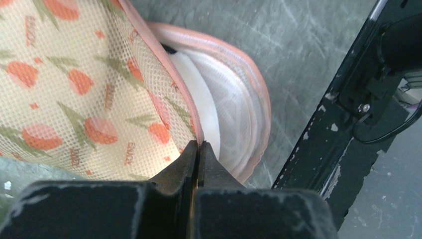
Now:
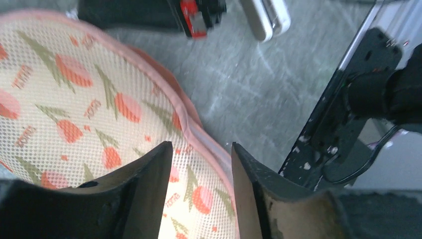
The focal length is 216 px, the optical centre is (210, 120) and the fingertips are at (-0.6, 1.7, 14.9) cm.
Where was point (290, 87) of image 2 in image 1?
[315, 38]
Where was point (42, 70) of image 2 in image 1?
out of view
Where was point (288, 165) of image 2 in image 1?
[313, 125]
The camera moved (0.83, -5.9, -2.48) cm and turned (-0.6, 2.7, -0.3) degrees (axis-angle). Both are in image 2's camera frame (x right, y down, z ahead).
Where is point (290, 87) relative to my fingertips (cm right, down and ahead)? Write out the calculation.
In image 1: (315, 38)
Lens distortion: small
Corrected for the turn = (315, 38) rotated by (0.6, -2.7, 0.3) degrees = (303, 38)
Shift in y = 38 − 87 = -49 px
Pixels from centre = 38 − 120 = -82 px
Depth = (focal length × move down − pixels from centre × move ahead) ÷ shift = (216 × (-5.9) − (-82) × (-2.48)) ÷ (-49) = (-1274.4 − 203.36) ÷ (-49) = -1477.76 ÷ (-49) = 30.2 cm
Right of the camera ≈ 11.4 cm
Down from the camera ≈ -4.6 cm
Offset = (right, down, depth) − fingertips = (11.4, -4.6, 30.2) − (-0.6, 1.7, 14.9) = (12.0, -6.3, 15.3) cm
Would the fingertips close on that exact spot? no
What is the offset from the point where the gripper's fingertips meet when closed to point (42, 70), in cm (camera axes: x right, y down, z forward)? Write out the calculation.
In image 1: out of view, so can't triangulate
Estimated depth ≈ 16.1 cm
Right of the camera ≈ -12.7 cm
Down from the camera ≈ -3.8 cm
Offset = (right, down, depth) − fingertips = (-12.7, -3.8, 16.1) − (-0.6, 1.7, 14.9) = (-12.1, -5.5, 1.2) cm
Would the fingertips close on that exact spot? no
